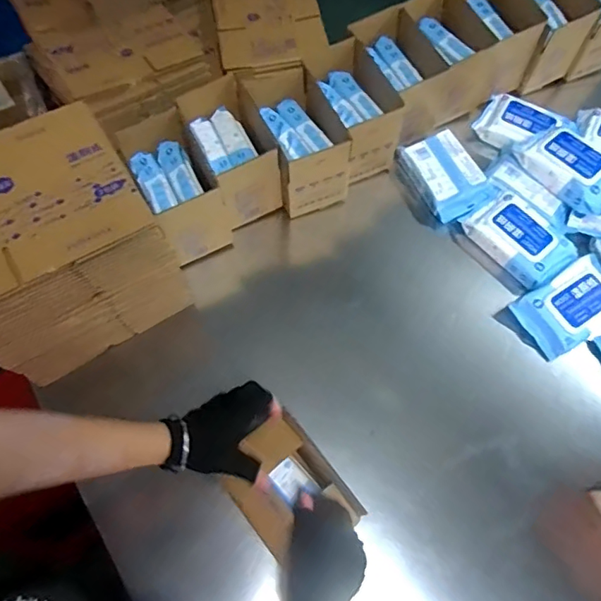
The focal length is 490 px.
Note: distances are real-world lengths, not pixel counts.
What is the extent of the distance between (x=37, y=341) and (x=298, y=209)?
44.7cm

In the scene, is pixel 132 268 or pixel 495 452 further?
pixel 495 452

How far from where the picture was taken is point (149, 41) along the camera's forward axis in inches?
36.78

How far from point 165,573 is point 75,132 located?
62.9 cm

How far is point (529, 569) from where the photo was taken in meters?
0.65

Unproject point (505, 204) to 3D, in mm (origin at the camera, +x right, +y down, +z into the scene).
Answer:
(354, -165, 852)

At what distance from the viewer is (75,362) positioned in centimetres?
74.8

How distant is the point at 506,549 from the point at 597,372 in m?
0.31

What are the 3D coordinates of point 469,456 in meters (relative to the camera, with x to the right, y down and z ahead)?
(0.236, 0.217, 0.689)

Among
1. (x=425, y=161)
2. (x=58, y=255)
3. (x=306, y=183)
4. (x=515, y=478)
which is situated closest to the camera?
(x=58, y=255)

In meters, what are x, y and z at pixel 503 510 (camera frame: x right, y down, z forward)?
(0.274, 0.283, 0.665)

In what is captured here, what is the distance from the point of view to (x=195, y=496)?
0.77m

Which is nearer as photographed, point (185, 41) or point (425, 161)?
point (425, 161)

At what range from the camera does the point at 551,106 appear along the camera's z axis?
1072mm

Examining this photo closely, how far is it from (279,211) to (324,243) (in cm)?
10.7

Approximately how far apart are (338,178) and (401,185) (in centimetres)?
16.2

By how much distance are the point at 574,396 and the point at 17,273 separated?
0.78 meters

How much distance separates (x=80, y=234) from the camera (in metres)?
0.54

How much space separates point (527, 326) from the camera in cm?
78.7

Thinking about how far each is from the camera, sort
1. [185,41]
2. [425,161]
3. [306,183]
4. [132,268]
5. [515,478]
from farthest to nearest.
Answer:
[185,41]
[425,161]
[306,183]
[515,478]
[132,268]

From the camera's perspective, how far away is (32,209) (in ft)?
1.80

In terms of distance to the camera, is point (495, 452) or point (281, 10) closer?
point (495, 452)

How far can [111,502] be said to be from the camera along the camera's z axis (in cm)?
71.2
